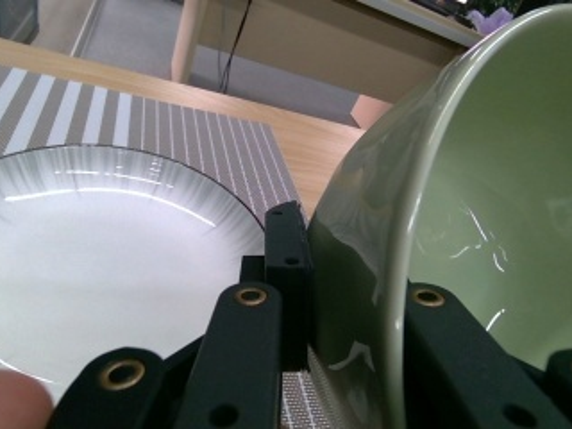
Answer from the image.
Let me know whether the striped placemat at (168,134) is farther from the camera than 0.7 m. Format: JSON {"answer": false}
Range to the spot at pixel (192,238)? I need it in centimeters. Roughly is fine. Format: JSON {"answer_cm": 26}
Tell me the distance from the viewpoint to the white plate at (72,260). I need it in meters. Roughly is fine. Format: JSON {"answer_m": 0.22}
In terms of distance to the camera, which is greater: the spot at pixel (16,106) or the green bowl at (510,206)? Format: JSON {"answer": "spot at pixel (16,106)"}
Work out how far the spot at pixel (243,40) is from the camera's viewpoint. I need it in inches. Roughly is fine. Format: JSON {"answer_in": 60}
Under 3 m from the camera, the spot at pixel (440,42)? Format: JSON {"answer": true}
